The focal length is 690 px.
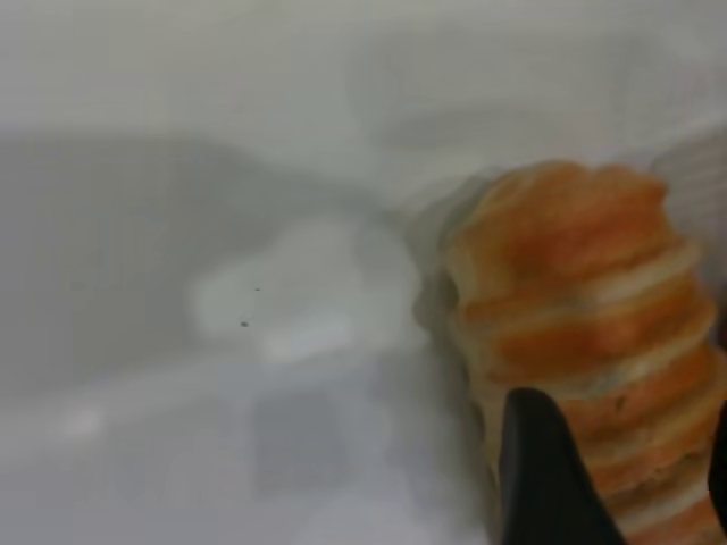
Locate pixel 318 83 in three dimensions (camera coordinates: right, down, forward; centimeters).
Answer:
(-1.2, -4.7, 16.5)

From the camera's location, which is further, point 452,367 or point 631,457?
point 452,367

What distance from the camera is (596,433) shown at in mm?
148

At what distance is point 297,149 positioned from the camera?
16.3cm

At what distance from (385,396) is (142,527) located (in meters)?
0.062

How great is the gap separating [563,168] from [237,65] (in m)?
0.077

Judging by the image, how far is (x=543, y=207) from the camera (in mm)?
148

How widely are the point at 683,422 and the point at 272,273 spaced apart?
9.7 cm

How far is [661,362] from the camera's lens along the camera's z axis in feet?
0.490

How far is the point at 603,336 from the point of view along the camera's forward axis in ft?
0.474

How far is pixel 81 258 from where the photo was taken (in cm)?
14.4

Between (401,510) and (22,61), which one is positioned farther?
(401,510)

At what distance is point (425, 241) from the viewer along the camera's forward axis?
0.583 feet

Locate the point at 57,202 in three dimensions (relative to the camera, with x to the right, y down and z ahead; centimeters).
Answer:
(-6.3, -1.6, 14.2)

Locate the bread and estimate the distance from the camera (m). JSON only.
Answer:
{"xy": [568, 295], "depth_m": 0.145}

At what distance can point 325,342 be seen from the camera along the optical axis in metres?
0.166
